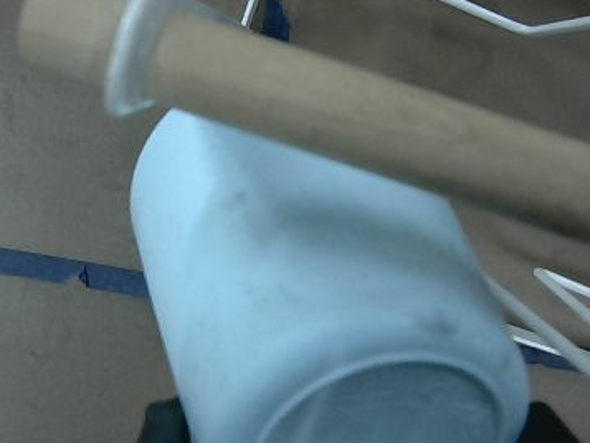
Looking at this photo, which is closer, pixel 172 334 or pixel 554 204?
pixel 554 204

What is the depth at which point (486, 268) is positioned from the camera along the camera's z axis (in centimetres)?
28.6

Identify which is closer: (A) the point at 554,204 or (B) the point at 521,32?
(A) the point at 554,204

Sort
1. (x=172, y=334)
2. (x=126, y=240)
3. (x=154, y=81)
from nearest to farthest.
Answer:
1. (x=154, y=81)
2. (x=172, y=334)
3. (x=126, y=240)

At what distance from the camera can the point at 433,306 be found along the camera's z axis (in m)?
0.128

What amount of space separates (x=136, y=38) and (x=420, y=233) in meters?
0.067

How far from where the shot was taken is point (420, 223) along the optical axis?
0.464 ft

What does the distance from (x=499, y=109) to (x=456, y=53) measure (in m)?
0.026

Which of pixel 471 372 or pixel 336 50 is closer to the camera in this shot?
pixel 471 372

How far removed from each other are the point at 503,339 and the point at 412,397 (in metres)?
0.019

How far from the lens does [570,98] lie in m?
0.270

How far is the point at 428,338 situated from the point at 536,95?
0.170m

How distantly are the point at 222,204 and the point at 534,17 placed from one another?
16.9 cm

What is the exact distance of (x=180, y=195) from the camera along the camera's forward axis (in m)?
0.158

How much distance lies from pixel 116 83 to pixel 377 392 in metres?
0.068

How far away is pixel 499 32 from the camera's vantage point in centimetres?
26.6

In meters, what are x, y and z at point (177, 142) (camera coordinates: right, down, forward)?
(-0.026, -0.017, 0.169)

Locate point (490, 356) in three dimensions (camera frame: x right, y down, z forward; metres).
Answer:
(0.033, 0.023, 0.131)

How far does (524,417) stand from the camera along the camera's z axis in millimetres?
141

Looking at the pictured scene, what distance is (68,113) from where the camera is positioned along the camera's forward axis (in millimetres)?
279

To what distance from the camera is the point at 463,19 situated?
0.265 m

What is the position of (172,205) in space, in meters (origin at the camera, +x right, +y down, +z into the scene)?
(-0.025, -0.003, 0.159)

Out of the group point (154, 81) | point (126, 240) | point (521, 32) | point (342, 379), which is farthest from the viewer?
point (126, 240)
